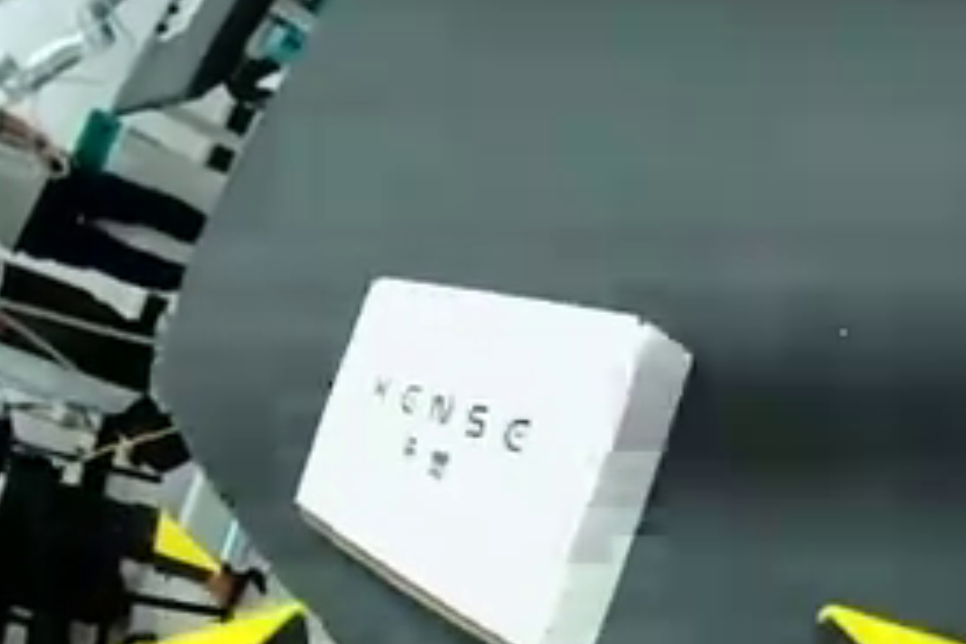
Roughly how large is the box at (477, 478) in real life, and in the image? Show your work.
Physical size: about 15.2 cm
Edges: (431, 607), (542, 297)
Size in pixels = sqrt((542 - 431)^2 + (607 - 297)^2) = 329 px
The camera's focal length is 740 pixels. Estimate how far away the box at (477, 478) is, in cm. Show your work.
Depth = focal length * physical size / size in pixels = 740 * 15.2 / 329 = 34.2 cm
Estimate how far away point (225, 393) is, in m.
0.63
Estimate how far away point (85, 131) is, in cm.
233.8
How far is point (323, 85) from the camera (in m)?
0.72
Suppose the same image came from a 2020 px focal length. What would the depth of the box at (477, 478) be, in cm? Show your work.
Depth = focal length * physical size / size in pixels = 2020 * 15.2 / 329 = 93.3 cm
